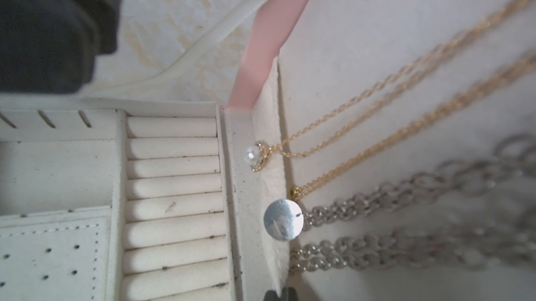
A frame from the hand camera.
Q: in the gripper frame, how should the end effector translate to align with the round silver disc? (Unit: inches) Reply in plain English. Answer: Just 0.1 in to the right and 1.3 in up.
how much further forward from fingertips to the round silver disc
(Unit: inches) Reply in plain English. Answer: The round silver disc is 0.3 in ahead.
